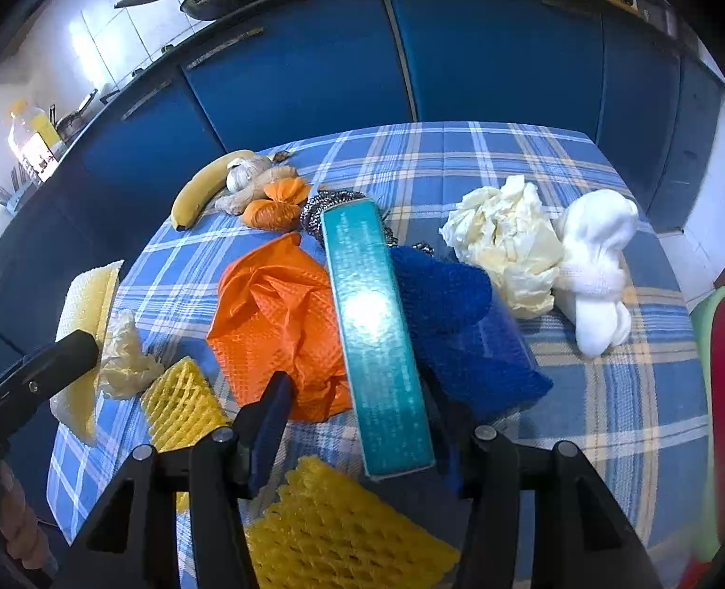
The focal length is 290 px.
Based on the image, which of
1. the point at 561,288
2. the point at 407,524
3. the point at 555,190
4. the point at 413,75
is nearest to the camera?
the point at 407,524

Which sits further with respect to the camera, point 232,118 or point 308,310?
point 232,118

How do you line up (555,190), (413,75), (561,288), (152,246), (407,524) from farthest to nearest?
(413,75) → (152,246) → (555,190) → (561,288) → (407,524)

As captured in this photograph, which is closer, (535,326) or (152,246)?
(535,326)

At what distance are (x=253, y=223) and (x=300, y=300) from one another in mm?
118

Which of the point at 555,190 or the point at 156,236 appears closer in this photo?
the point at 555,190

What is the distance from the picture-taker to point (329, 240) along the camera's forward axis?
0.306 feet

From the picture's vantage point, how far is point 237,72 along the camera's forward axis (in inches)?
14.35

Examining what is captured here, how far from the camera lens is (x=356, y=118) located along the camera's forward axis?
46.8 centimetres

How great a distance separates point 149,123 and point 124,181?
182mm

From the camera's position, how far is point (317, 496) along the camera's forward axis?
89 mm

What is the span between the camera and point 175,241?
0.925ft

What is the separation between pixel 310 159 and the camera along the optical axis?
11.54 inches

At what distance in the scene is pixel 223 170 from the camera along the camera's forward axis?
312 mm

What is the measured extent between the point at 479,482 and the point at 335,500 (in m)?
0.058

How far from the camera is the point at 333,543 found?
76 mm

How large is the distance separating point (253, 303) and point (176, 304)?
124mm

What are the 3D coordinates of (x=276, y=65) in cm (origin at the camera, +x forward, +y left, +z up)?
(36.7, 14.5, 39.9)

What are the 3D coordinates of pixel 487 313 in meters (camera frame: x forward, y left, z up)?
(0.095, -0.044, -0.006)

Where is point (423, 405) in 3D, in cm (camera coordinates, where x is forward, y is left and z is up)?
(7.5, -1.7, -3.0)

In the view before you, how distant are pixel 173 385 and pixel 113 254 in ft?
2.784

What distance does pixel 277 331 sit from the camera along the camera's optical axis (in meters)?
0.132

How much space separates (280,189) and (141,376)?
0.619 feet
